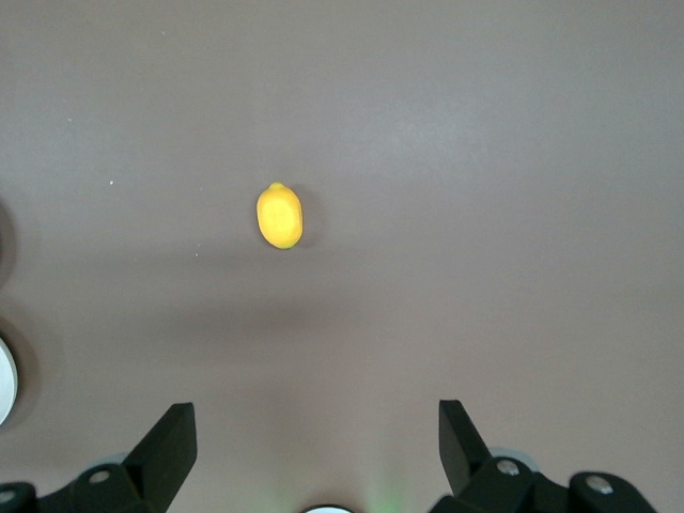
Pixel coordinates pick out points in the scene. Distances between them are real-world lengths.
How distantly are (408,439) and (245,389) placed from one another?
0.276 m

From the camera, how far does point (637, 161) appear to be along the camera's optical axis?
1.914ft

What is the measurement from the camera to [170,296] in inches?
24.76

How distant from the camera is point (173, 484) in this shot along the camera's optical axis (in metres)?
0.128

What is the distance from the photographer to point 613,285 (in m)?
0.617

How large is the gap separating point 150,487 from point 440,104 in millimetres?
567

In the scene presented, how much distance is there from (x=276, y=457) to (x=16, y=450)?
1.417 feet

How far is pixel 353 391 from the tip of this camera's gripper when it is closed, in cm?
51.4

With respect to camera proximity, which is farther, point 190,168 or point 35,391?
point 35,391

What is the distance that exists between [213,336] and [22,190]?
0.349m

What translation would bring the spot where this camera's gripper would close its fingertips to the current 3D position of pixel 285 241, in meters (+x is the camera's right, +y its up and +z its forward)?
(-0.069, 0.083, 0.397)

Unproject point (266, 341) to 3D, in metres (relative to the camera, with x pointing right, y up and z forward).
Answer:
(-0.121, -0.129, 0.641)

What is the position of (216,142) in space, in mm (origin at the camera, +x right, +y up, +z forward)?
(-182, 164, 585)

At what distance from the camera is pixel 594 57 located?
558 millimetres

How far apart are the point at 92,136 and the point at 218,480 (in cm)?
57.6

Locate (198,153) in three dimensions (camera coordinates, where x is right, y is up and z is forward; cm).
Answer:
(-20.9, 15.0, 58.9)

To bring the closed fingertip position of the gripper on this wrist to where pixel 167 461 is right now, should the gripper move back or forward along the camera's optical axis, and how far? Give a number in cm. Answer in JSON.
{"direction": "back", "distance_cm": 3.9}

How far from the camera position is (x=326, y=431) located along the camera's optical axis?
66.8cm

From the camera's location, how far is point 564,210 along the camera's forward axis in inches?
23.51

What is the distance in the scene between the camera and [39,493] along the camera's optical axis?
697mm

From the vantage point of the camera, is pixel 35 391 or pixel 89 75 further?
pixel 35 391

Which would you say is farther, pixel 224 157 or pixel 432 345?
pixel 432 345

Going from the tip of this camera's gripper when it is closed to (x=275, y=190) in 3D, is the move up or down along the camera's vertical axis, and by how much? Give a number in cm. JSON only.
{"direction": "up", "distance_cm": 14.9}

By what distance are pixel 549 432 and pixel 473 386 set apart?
152 mm

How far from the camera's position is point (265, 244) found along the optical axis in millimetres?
612
